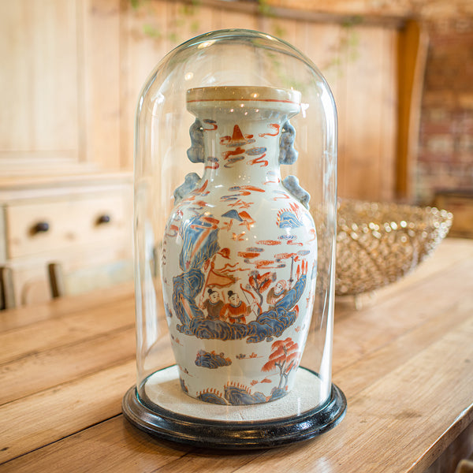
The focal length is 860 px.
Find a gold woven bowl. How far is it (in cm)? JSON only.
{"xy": [383, 242], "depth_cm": 164.1}
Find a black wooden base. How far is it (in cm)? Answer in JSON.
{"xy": [232, 430], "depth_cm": 107.1}
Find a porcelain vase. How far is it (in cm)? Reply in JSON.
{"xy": [240, 250], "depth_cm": 108.5}
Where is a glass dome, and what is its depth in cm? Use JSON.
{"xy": [233, 244], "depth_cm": 108.6}
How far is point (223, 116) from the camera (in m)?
1.12
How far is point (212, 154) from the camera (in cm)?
115.0
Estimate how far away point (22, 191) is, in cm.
239.8
